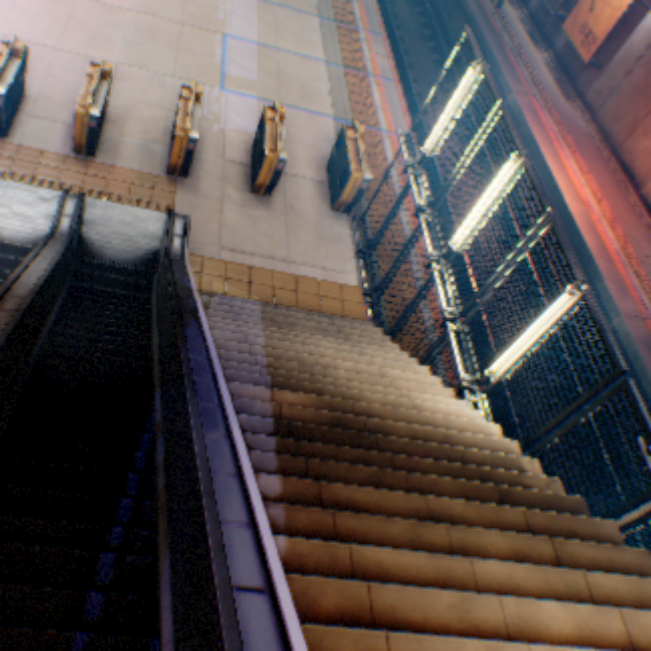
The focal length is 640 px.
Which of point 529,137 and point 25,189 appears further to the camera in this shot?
point 529,137

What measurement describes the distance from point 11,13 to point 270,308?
11407 mm

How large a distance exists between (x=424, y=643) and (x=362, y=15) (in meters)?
23.0

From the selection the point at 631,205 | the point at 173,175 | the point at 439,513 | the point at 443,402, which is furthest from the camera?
the point at 631,205

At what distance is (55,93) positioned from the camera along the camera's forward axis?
47.2 ft

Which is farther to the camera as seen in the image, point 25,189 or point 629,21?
point 629,21

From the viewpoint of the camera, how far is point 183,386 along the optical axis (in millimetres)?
5442

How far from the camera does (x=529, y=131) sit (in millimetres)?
21623

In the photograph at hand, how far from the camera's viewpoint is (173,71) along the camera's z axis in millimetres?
16656

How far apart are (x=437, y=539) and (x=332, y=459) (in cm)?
139

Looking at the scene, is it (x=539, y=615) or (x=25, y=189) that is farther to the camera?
(x=25, y=189)

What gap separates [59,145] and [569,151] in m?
15.9

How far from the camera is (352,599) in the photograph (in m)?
4.51

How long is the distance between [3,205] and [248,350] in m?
6.33

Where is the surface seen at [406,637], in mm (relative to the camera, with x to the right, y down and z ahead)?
(482, 1977, 4293)

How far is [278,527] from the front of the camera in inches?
202

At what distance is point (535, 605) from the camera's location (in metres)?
5.04

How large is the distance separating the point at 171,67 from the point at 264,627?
16.6 meters

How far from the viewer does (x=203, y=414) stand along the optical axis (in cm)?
507

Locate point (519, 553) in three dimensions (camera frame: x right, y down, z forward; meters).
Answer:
(1.60, 1.93, 5.85)

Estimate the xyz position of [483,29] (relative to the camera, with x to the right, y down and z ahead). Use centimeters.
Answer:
(605, -1176, 2595)

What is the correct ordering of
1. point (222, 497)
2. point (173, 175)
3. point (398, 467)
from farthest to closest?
1. point (173, 175)
2. point (398, 467)
3. point (222, 497)

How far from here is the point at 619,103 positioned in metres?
22.1
